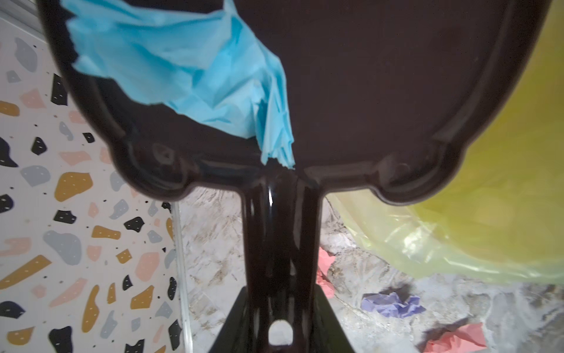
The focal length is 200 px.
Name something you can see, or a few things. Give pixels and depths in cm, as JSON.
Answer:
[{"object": "dustpan", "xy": [381, 76], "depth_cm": 6.8}]

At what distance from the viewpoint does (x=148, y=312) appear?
43.1 centimetres

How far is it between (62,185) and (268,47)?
18.07 inches

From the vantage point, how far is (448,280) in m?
0.310

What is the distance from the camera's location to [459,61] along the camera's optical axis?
67 mm

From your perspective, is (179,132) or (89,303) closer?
(179,132)

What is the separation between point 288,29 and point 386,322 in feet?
1.359

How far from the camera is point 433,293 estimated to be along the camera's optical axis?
1.033 ft

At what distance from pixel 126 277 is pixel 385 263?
1.647 ft

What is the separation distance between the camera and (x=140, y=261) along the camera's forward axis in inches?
17.16

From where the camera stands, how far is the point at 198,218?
0.453 meters

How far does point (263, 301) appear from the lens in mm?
76

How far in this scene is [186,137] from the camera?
0.072 meters

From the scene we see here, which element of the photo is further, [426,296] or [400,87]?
[426,296]

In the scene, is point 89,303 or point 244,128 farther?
point 89,303

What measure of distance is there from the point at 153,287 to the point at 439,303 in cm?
56.2

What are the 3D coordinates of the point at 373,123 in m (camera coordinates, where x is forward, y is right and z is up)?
(0.072, 0.035, 0.021)

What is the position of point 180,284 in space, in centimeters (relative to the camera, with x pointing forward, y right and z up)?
(49.0, -24.4, -22.7)
